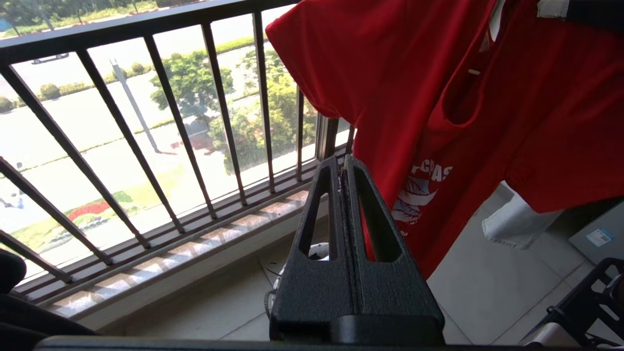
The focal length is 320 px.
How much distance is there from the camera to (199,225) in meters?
1.27

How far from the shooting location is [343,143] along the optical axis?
58.00 inches

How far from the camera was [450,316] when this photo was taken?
1368 mm

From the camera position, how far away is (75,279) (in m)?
1.12
